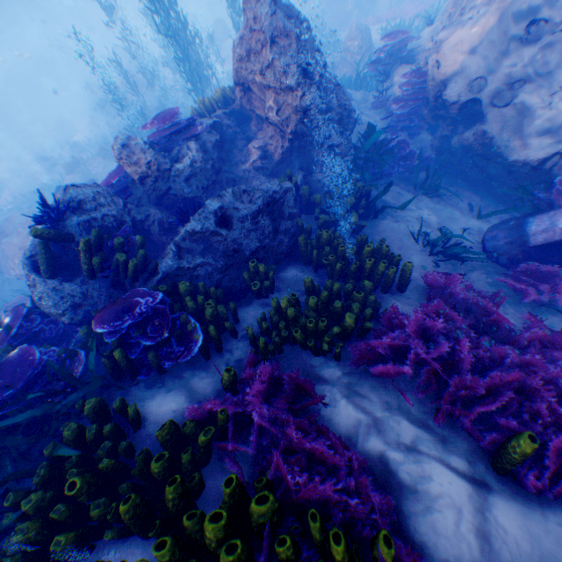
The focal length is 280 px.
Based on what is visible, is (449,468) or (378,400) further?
(378,400)

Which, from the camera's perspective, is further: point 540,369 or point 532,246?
point 532,246

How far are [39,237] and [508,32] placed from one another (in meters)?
10.0

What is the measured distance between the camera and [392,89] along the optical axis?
956 cm

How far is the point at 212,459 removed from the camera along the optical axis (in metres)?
3.07

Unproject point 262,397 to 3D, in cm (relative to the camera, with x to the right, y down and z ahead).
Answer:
(-22, 133, 322)

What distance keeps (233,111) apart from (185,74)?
6.94 metres

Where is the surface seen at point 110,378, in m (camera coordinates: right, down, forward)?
(-2.50, 1.43, 4.11)

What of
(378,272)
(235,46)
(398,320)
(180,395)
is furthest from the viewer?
(235,46)

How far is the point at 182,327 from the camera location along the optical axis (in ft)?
13.7

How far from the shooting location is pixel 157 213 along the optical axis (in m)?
5.87

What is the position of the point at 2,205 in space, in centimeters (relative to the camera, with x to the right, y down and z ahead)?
(-1559, -420, 1571)

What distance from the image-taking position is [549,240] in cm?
499

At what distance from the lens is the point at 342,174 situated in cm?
806

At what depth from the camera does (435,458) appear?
286cm

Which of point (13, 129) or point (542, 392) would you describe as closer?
point (542, 392)

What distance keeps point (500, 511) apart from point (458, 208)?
7.07 meters

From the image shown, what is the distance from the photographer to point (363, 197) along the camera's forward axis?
22.5 ft

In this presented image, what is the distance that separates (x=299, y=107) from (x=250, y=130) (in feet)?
6.75

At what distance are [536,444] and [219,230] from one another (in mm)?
4613

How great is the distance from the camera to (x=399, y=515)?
251 centimetres

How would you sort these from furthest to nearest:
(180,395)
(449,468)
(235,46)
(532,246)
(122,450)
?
(235,46) > (532,246) > (180,395) > (122,450) > (449,468)

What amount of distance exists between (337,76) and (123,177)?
47.7 feet
